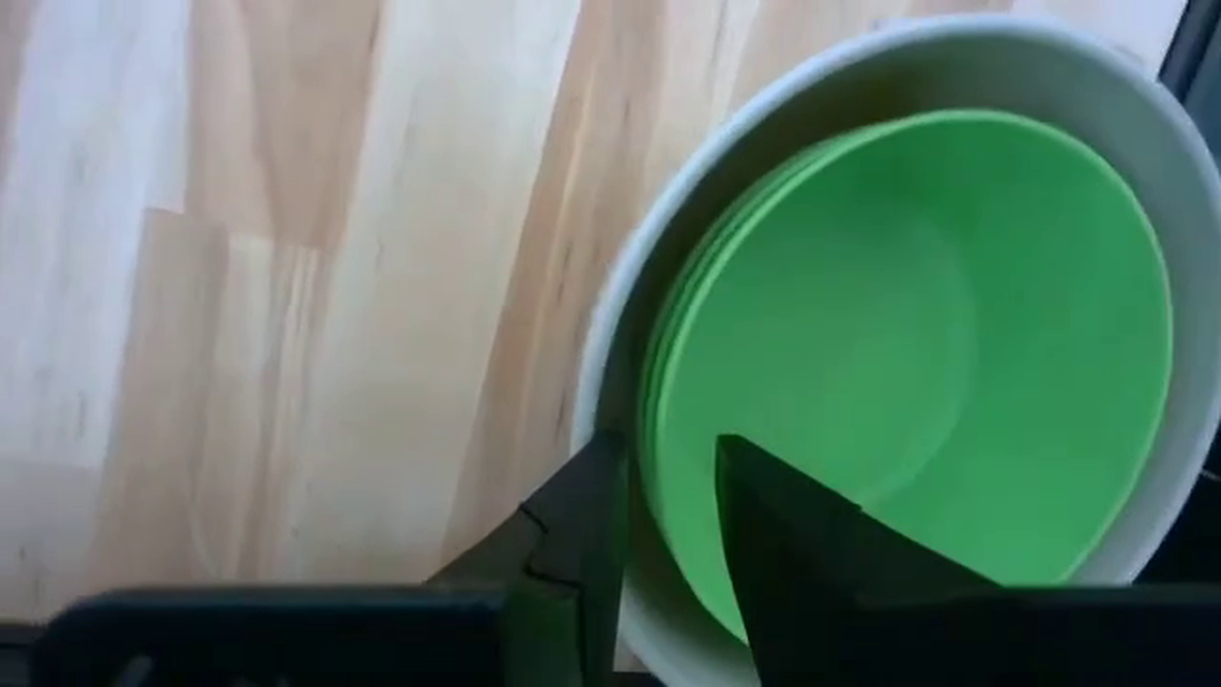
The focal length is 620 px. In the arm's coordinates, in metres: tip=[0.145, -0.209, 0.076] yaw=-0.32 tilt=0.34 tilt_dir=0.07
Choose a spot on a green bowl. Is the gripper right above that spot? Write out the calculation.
Green bowl: at (918, 325)
Spot straight below the gripper: (570, 362)
Offset right in the image ≈ 0.084 m
Offset up in the image ≈ 0.013 m
Image right, in the arm's axes = (cos(yaw), sin(yaw)) = (cos(-0.32), sin(-0.32)) = (0.949, -0.315)
Image up, in the arm's axes = (-sin(yaw), cos(yaw)) = (0.315, 0.949)
Move = offset right × image right + offset up × image up = 0.084 × (0.949, -0.315) + 0.013 × (0.315, 0.949) = (0.084, -0.014) m
Target = tip + move = (0.145, -0.209) + (0.084, -0.014) = (0.229, -0.223) m
Length of the move = √(0.084² + (-0.014)²) = 0.085 m
Lined up (within 0.02 m)? 0.085 ≥ 0.02, so no
